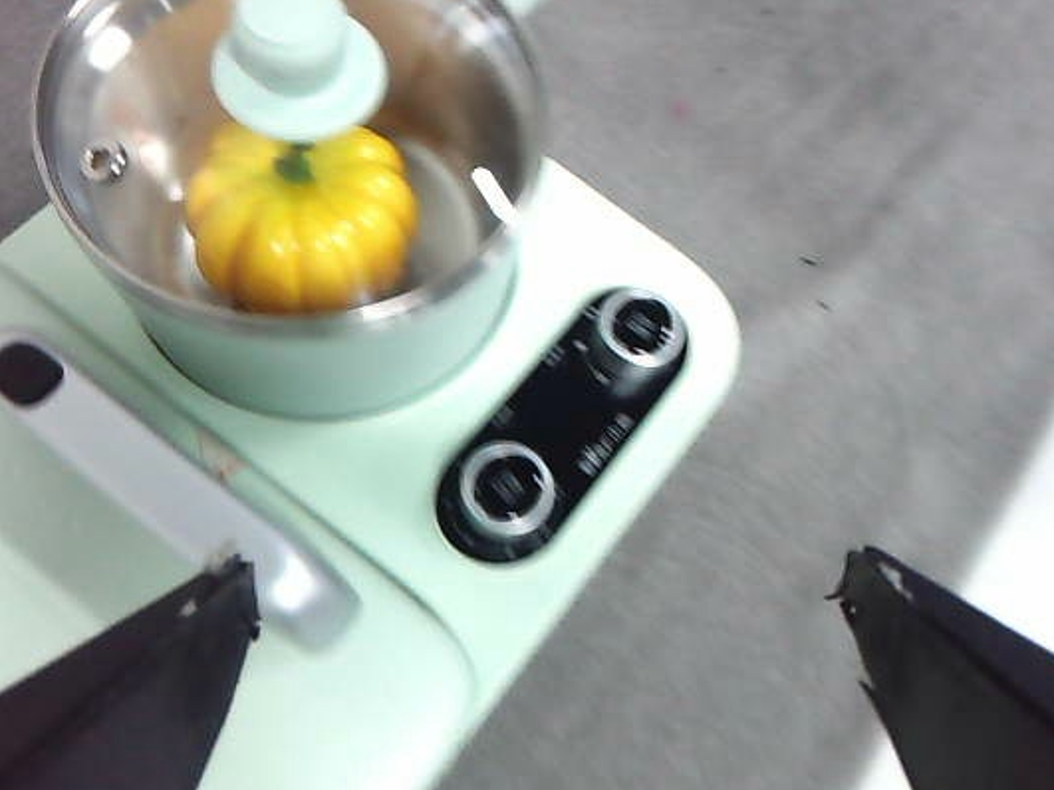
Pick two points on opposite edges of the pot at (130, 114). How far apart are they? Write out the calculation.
Actual size ≈ 15.2 cm
Edge pixels: (44, 182), (543, 146)
Size in pixels = sqrt((543 - 44)^2 + (182 - 146)^2) = 500 px
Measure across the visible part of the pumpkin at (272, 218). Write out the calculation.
Actual size ≈ 7.6 cm
Edge pixels: (186, 216), (415, 223)
Size in pixels = sqrt((415 - 186)^2 + (223 - 216)^2) = 229 px
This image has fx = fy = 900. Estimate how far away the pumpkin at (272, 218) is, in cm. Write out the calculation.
Distance = focal length * actual size / size in pixels = 900 * 7.6 / 229 = 29.9 cm
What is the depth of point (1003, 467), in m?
0.431
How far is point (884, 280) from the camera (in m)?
0.460
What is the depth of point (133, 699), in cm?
9.3
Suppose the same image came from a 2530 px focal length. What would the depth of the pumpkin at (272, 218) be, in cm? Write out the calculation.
Distance = focal length * actual size / size in pixels = 2530 * 7.6 / 229 = 84.0 cm
